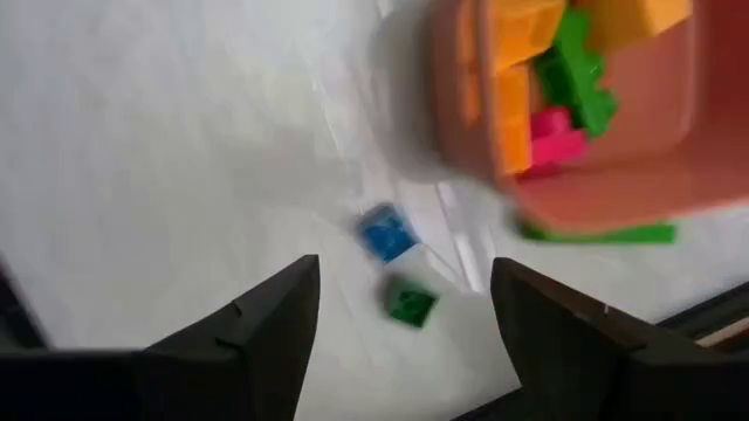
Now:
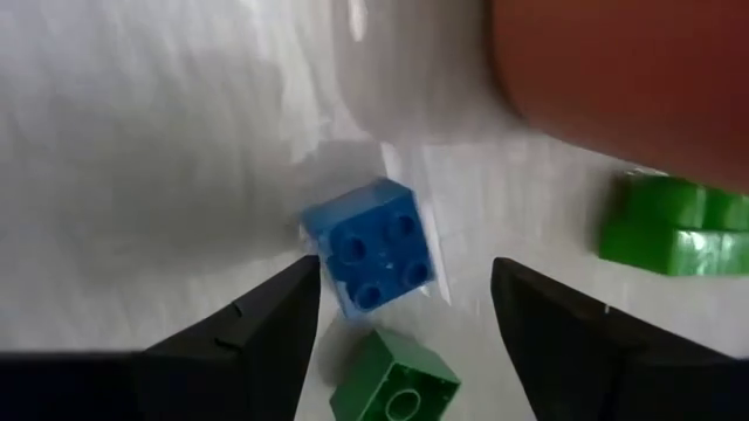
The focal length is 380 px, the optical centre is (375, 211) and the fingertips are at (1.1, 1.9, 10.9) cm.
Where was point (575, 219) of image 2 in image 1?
[505, 218]
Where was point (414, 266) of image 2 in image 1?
[406, 241]
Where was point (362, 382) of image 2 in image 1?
[394, 296]
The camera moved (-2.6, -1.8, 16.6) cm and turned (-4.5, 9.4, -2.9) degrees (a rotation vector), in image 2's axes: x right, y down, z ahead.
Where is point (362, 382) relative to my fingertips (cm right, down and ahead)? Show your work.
In image 1: (394, 296)
Lens distortion: small
With the camera's turn undone = (394, 296) rotated by (4.5, -9.4, 2.9) degrees = (328, 265)
Shift in y = 265 − 382 = -117 px
Pixels from centre = 265 − 211 = 54 px
Depth = (focal length × move down − pixels from centre × move ahead) ÷ shift = (380 × (-1.8) − 54 × 16.6) ÷ (-117) = (-684 − 896.4) ÷ (-117) = -1580.4 ÷ (-117) = 13.5 cm
Right of the camera = (x − centre x) × depth ÷ focal length = (362 − 375) × 13.5 ÷ 380 = -0.5 cm
Down from the camera = (y − centre y) × depth ÷ focal length = (382 − 211) × 13.5 ÷ 380 = 6.1 cm
Offset = (right, down, depth) − fingertips = (-0.5, 6.1, 13.5) − (1.1, 1.9, 10.9) = (-1.6, 4.2, 2.6) cm
If I closed now, would that point be between the fingertips? no
